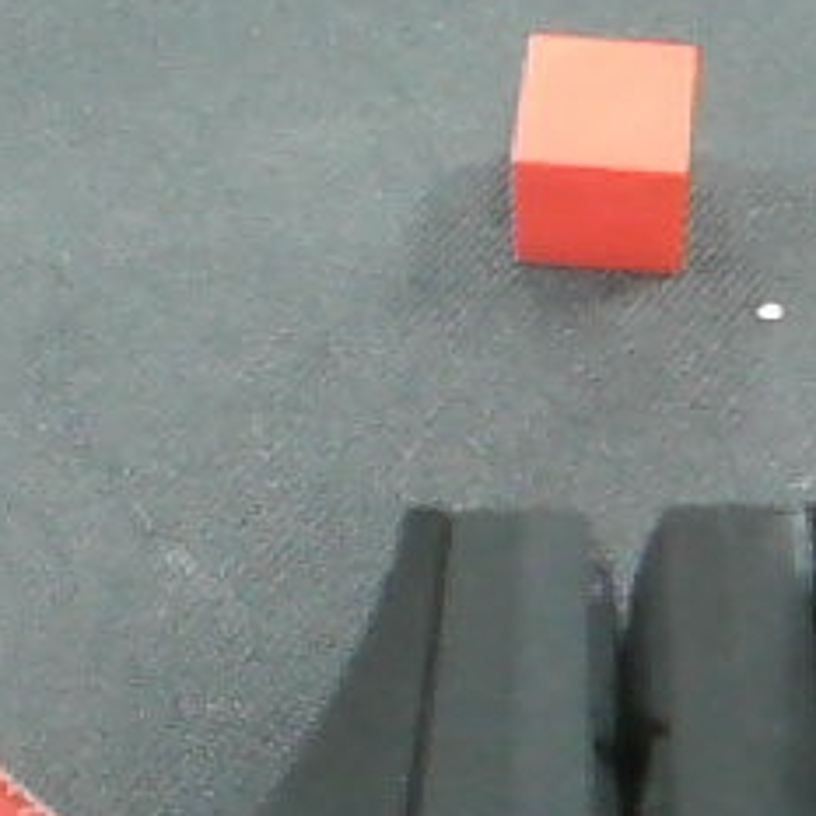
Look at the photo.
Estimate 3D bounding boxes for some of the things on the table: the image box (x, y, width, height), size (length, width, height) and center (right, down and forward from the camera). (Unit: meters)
red cube: [511, 35, 189, 238]; [0.035, 0.034, 0.033]; [0.039, -0.048, 0.340] m

